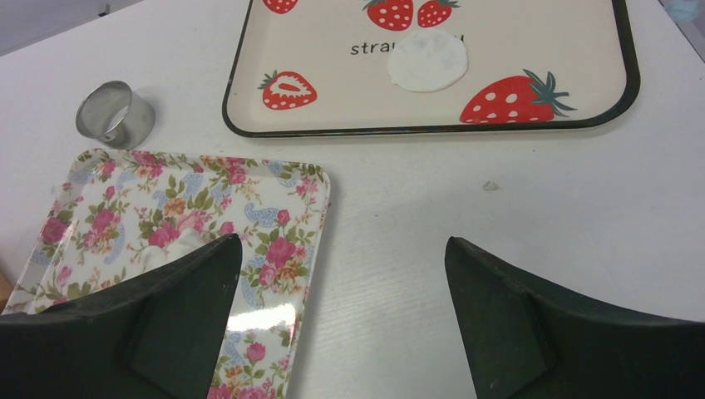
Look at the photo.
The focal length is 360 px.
Right or left: which way to slide the gripper toward the strawberry tray located at 549,78?
right
Does the extended centerline of the gripper come within 2 inches of the dough located at 426,62? Answer yes or no.
No
Is the floral tray located at 138,195 less than 29 inches away from the gripper tips or not? Answer yes or no.
Yes
How far forward until the jaws are level with the strawberry tray located at 549,78? (Unit: inches)
7.3
I need the approach-axis distance from the fingertips to the dough located at 426,62. (Unit: inches)
9.0
